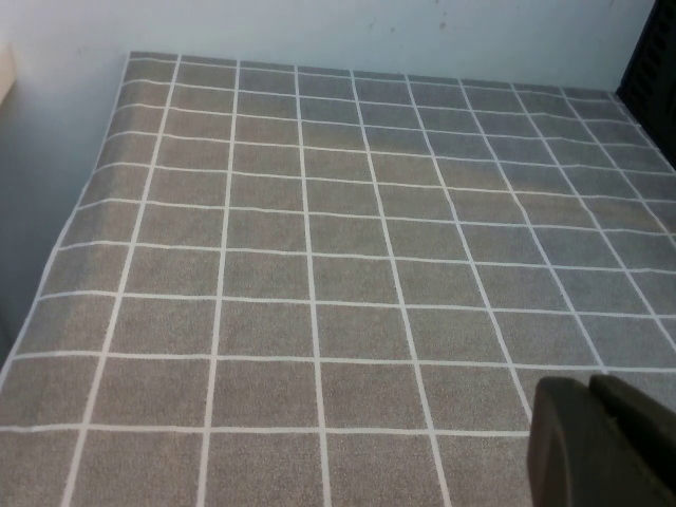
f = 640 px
closer: point [664, 110] or point [519, 235] ... point [519, 235]
closer: point [608, 247] or point [640, 113] ... point [608, 247]
closer: point [568, 383] or point [640, 490] ... point [640, 490]
camera-to-point [290, 250] distance ... 0.363 m
